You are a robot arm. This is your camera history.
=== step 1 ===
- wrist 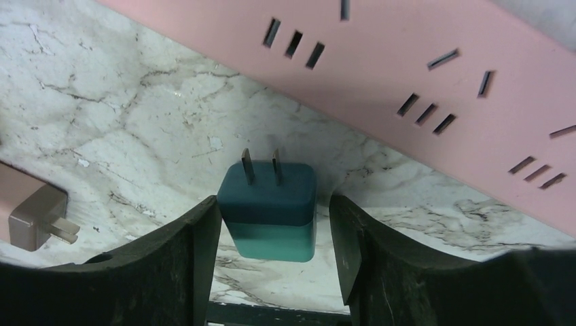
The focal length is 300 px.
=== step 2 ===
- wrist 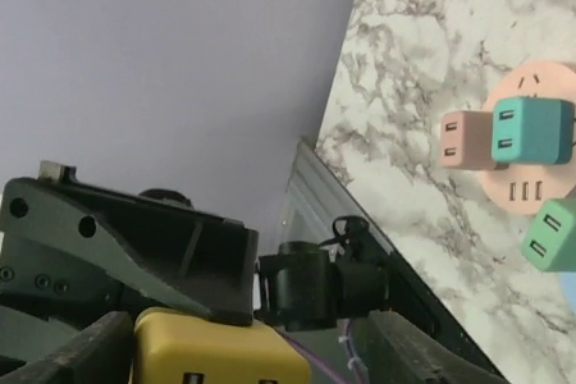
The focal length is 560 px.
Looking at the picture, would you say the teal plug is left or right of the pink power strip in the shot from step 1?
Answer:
Left
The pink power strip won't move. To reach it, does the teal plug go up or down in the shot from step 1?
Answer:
Up
